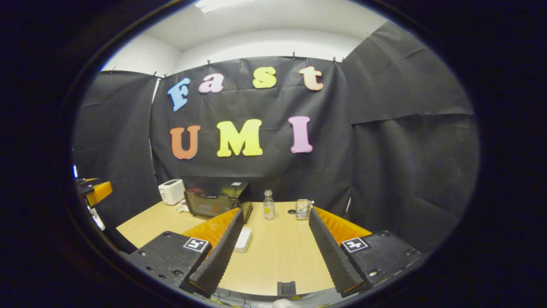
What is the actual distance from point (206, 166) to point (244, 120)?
518 millimetres

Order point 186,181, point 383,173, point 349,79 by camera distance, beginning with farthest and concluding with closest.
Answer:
point 186,181 > point 349,79 > point 383,173

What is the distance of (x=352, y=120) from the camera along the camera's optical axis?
0.899 metres

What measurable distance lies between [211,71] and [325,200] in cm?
165.0

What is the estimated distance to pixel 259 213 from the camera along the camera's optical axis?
784 millimetres

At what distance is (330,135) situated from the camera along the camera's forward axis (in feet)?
3.147

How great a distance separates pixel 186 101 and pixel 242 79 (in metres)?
0.544

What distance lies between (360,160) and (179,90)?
1.710 meters

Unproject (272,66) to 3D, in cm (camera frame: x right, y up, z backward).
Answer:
(-1.4, 89.9, -93.3)

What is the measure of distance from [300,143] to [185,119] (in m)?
0.998

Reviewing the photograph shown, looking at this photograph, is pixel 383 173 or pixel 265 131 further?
pixel 265 131

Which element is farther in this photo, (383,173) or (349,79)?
(349,79)

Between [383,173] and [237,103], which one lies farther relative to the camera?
[237,103]

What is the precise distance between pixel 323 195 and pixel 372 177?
42.5 centimetres

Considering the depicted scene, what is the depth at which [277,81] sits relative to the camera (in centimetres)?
95.3

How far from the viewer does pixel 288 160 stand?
993mm

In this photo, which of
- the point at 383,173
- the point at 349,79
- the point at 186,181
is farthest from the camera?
the point at 186,181

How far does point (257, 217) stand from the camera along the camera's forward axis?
0.730 m

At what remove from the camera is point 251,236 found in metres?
0.524

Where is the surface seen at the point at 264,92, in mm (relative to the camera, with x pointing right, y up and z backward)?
(-74, 595, -972)

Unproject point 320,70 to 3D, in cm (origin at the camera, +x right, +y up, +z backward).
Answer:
(41.4, 87.1, -91.1)

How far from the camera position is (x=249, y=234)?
511 millimetres

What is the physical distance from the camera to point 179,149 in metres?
0.998
